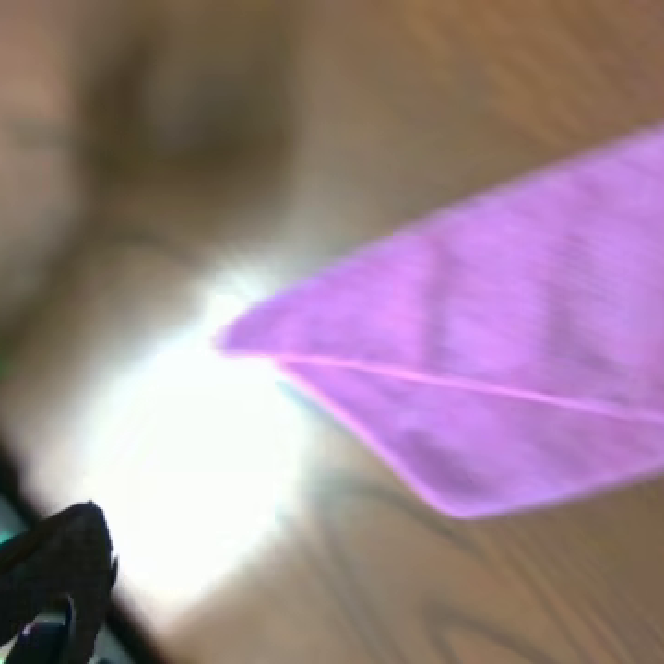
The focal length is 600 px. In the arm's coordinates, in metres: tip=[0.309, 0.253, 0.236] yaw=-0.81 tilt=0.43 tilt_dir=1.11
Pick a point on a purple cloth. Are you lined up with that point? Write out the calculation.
Purple cloth: at (596, 329)
Going straight down, the gripper lands at: (458, 382)
Offset right in the picture ≈ 0.075 m
Offset up in the picture ≈ 0.031 m
Picture right, in the arm's axes = (cos(yaw), sin(yaw)) = (cos(-0.81), sin(-0.81)) = (0.689, -0.724)
Picture up, in the arm's axes = (-sin(yaw), cos(yaw)) = (0.724, 0.689)
Move = offset right × picture right + offset up × picture up = 0.075 × (0.689, -0.724) + 0.031 × (0.724, 0.689) = (0.074, -0.033) m
Target = tip + move = (0.309, 0.253) + (0.074, -0.033) = (0.383, 0.220) m
Distance to move = √(0.074² + (-0.033)²) = 0.081 m
Lined up (within 0.02 m)? 0.081 ≥ 0.02, so no
